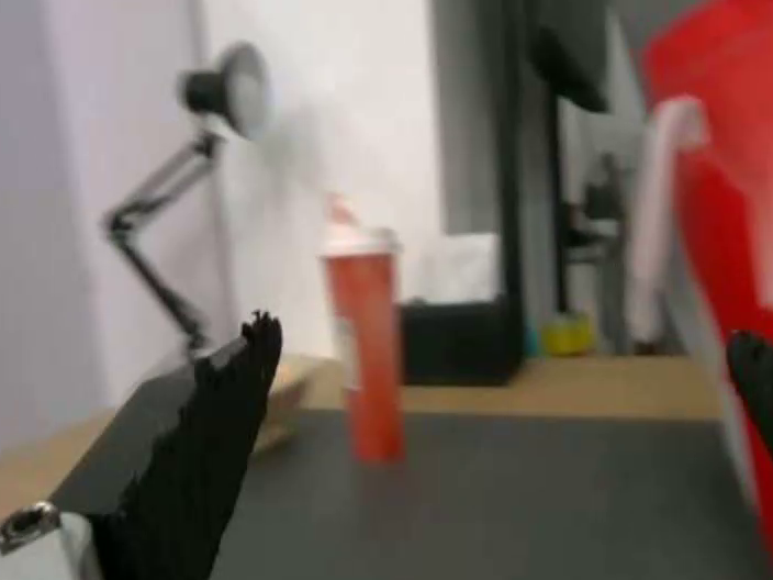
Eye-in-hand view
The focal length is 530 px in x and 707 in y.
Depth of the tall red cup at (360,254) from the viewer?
It's 538 millimetres away.

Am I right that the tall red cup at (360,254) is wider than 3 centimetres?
yep

